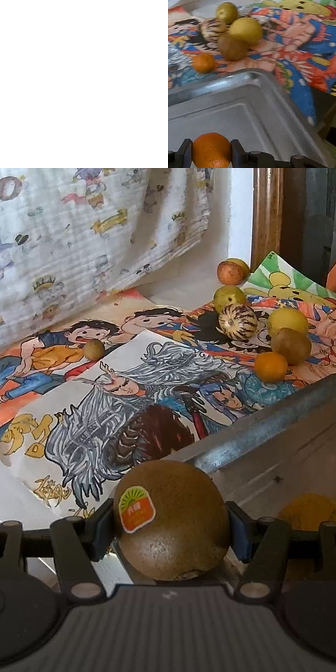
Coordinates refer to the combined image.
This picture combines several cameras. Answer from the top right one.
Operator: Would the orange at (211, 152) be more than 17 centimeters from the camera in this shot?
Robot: No
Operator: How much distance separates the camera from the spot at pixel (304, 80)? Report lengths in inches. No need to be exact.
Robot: 11 inches
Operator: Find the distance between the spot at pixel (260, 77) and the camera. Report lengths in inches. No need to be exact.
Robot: 11 inches
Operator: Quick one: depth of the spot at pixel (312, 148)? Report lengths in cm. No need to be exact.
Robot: 19 centimeters
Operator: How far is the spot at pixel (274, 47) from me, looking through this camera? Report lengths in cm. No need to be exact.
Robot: 37 centimeters
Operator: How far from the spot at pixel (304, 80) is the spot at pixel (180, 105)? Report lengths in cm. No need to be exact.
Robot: 18 centimeters
